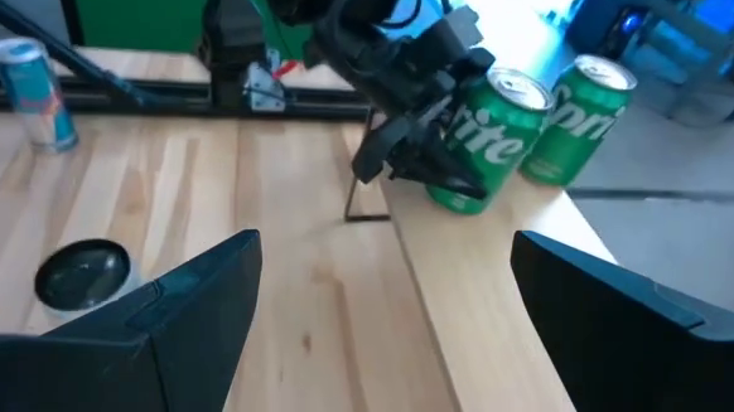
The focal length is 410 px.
(1) Is the lid at (600, 69) sitting left or right of the fingertips?
Solution: Right
(2) Is the can at (500, 121) sitting left or right of the fingertips?
Solution: Right
(3) what's the forward distance to the can at (500, 121) from the fingertips along the gripper's pointing direction
Use cm.
Solution: About 20.4 centimeters
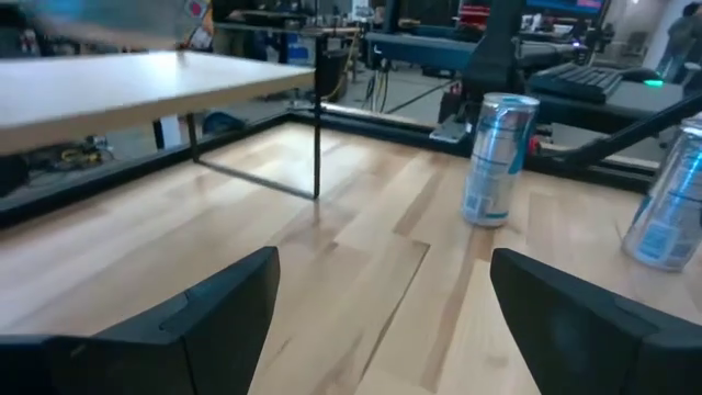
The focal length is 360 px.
(4) Is the can at (664, 234) sitting left or right of the fingertips?
Solution: Right
(5) Is the slim canned beverage at (502, 127) sitting left or right of the fingertips?
Solution: Right
(6) what's the forward distance to the slim canned beverage at (502, 127) from the fingertips along the gripper's pointing direction
Use cm.
Solution: About 24.7 centimeters
